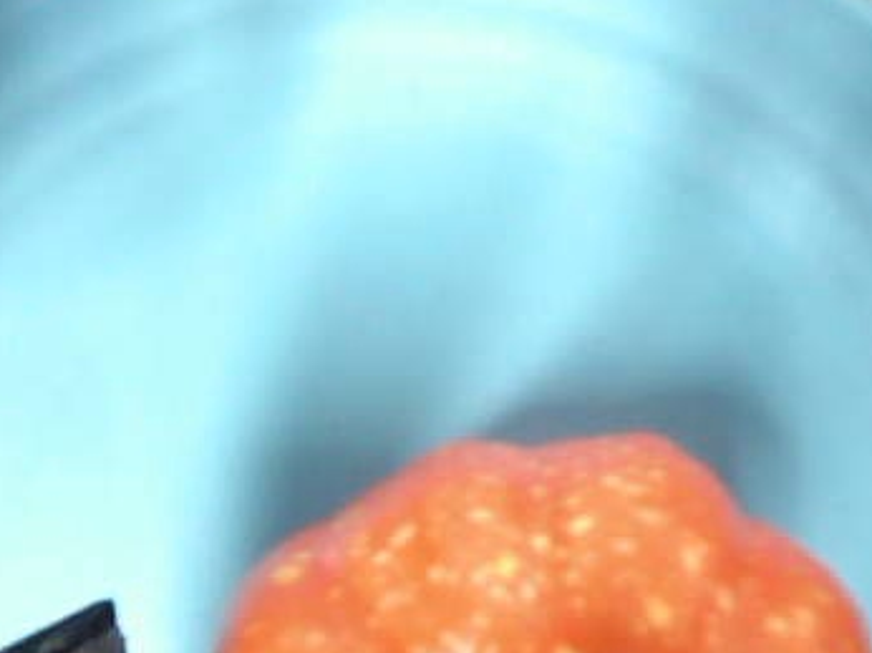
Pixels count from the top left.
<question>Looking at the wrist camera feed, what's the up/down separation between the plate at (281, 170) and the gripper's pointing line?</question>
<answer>4.6 centimeters up</answer>
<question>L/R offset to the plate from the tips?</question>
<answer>3.5 centimeters left</answer>
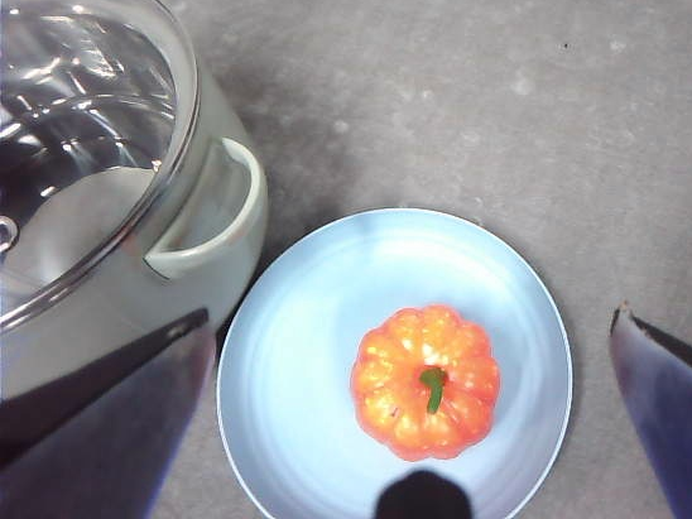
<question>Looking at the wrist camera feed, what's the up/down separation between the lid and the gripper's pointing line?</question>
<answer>2.8 centimeters up</answer>
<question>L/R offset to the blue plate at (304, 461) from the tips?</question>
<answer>6.1 centimeters left</answer>
